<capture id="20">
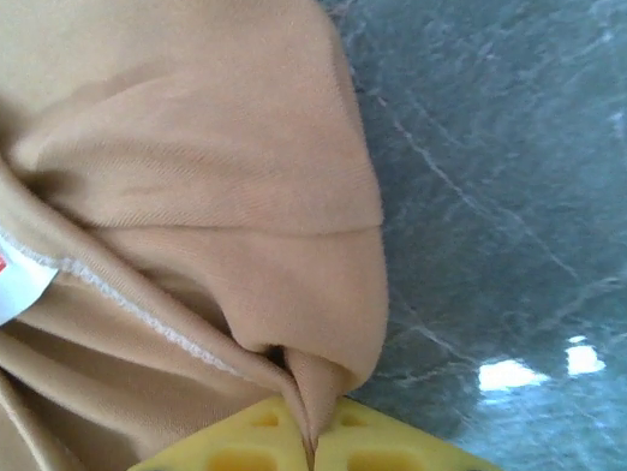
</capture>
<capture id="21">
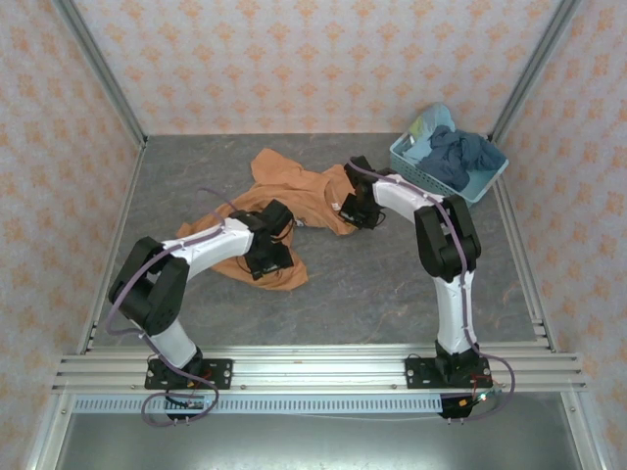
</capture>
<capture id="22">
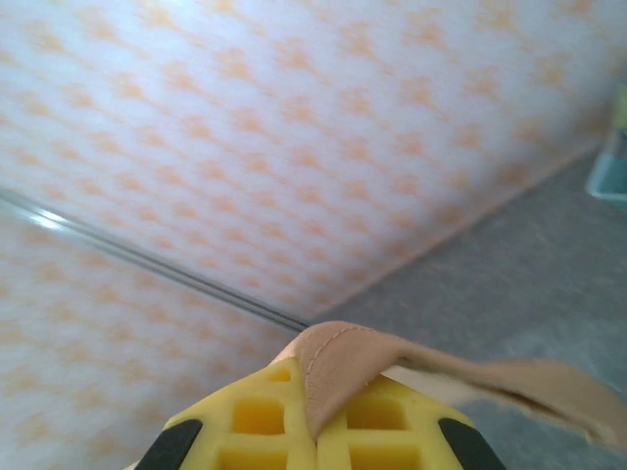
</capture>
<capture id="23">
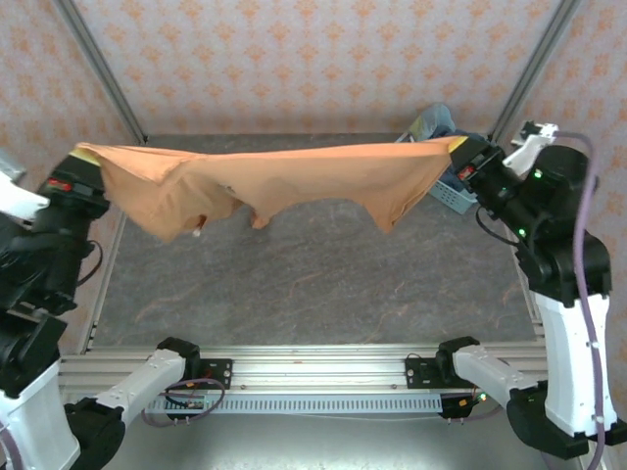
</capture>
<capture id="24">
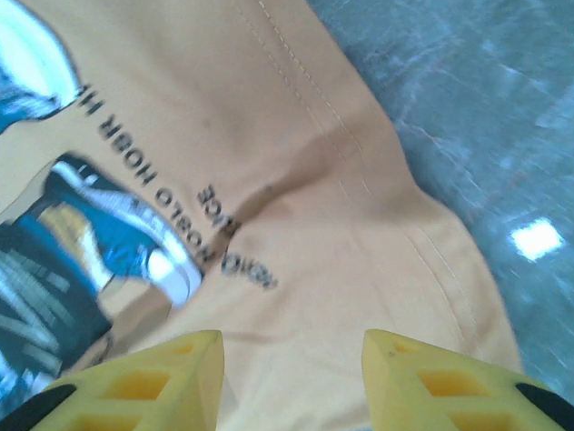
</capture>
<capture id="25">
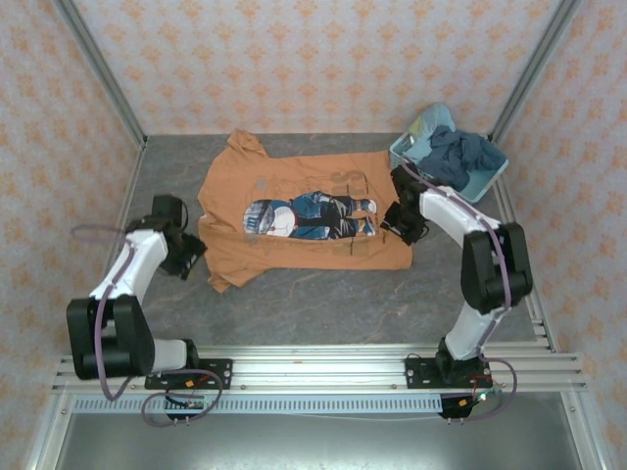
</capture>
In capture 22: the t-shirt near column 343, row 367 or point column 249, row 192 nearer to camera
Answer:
t-shirt near column 343, row 367
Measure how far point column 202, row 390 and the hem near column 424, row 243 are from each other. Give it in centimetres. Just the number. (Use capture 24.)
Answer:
9.0
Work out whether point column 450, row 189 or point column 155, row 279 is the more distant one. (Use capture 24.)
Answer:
point column 155, row 279
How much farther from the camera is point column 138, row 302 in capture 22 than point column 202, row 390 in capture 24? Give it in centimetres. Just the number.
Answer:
83.2
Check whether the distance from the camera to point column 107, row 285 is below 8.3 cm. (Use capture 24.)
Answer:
nope
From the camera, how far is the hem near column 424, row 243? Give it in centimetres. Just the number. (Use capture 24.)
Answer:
12.7
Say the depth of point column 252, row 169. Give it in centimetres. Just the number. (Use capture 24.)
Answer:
13.0
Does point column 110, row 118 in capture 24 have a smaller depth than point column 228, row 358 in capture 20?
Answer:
nope
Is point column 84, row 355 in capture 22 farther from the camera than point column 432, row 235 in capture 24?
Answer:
yep
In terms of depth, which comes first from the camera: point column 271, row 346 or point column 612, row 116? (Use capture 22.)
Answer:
point column 612, row 116
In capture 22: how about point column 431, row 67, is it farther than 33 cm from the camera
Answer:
yep
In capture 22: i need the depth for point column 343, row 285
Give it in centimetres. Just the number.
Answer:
98.5
